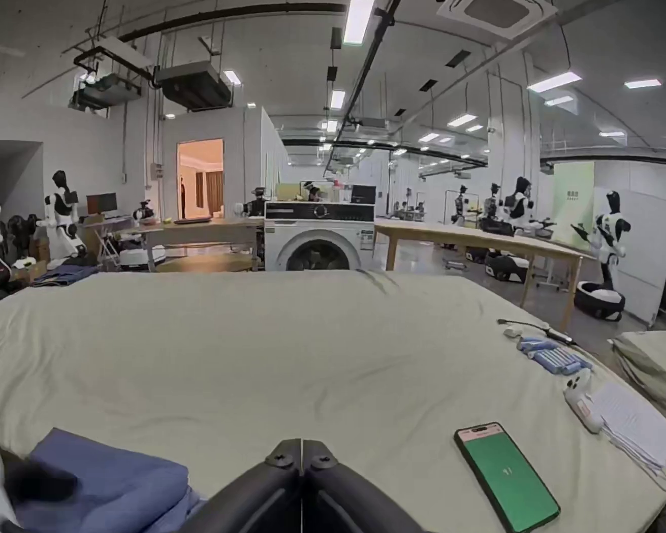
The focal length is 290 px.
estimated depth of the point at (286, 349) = 51 cm
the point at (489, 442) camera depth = 29 cm
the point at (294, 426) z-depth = 32 cm
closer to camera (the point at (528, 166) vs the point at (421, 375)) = the point at (421, 375)
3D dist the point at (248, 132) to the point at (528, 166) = 624 cm
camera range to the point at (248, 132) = 594 cm
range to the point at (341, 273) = 112 cm
